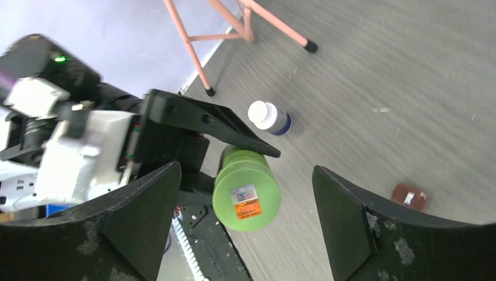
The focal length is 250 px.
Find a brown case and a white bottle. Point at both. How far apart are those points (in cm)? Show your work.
Brown case: at (411, 196), depth ~ 33.8 cm
White bottle: at (268, 116), depth ~ 43.8 cm
Offset across the image ~ 21.9 cm
Depth offset = 43.8 - 33.8 = 10.0 cm
Distance = sqrt(offset across the image**2 + depth offset**2) = sqrt(21.9**2 + 10.0**2) = 24.1 cm
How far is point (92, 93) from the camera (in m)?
0.224
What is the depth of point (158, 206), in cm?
11.7
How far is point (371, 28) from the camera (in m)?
0.439
